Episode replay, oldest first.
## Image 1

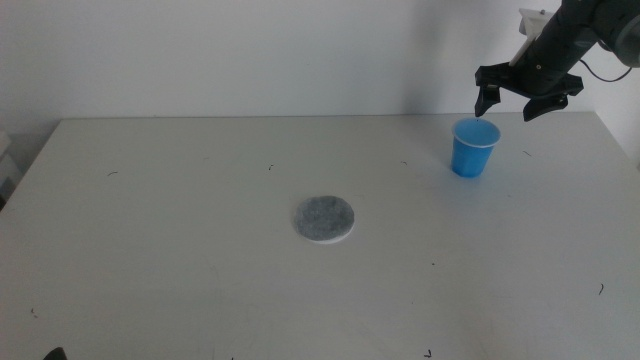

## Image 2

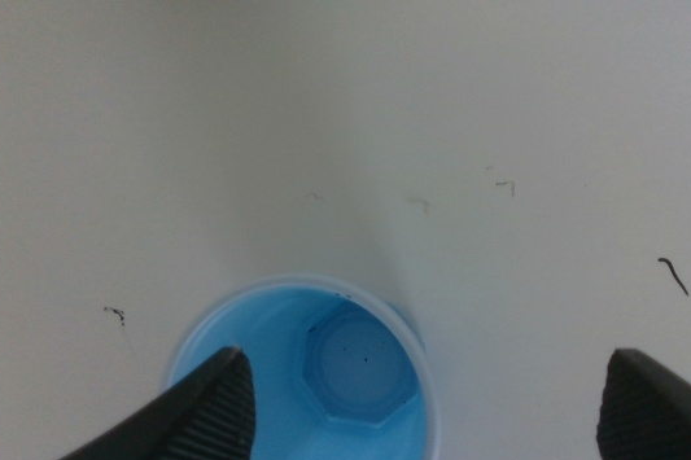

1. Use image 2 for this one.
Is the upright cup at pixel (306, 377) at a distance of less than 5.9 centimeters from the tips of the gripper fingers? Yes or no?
no
